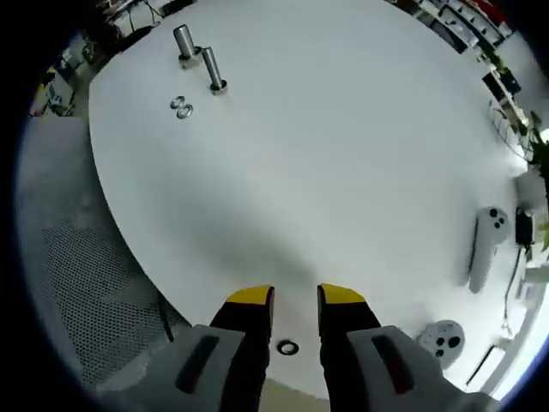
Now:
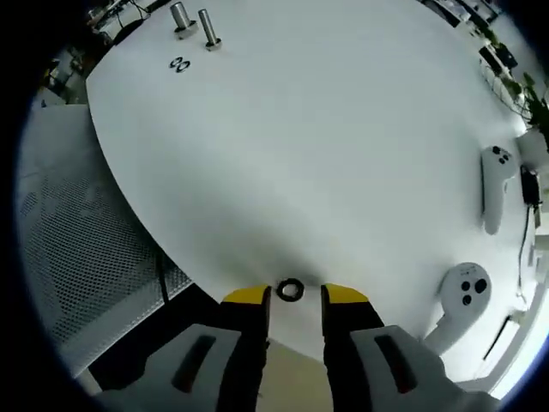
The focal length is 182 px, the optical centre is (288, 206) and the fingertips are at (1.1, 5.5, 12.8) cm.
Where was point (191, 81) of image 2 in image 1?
[192, 131]
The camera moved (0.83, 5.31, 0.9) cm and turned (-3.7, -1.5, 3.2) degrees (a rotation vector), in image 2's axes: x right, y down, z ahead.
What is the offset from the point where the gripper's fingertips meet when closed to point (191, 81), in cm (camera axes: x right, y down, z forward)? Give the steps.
Match in image 1: (192, 131)
Lens distortion: too large to triangulate
Depth by eye ~ 13.6 cm
Right of the camera ~ -10.1 cm
Down from the camera ~ -13.0 cm
From the fingertips = (right, down, depth) - fingertips = (-10.1, -13.0, 13.6) - (1.1, 5.5, 12.8) = (-11.2, -18.5, 0.8) cm
Between the fingers? no
